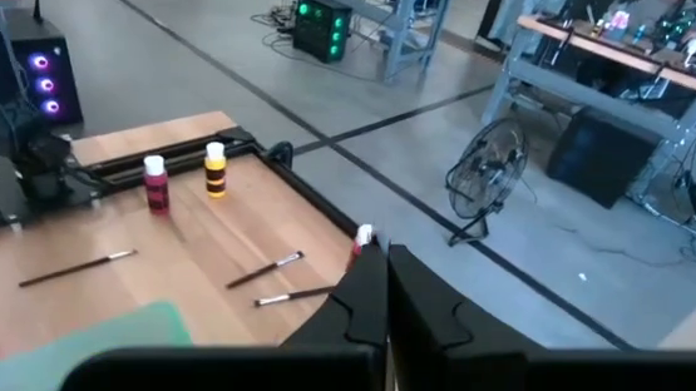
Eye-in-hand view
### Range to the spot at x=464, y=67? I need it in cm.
431.3 cm

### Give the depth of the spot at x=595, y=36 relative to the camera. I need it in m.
2.569 m

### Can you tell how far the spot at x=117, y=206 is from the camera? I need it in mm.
672 mm

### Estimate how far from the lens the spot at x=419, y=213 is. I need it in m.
2.189 m

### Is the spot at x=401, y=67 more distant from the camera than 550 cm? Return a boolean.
false

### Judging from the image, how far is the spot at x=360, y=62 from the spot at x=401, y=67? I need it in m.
0.422 m

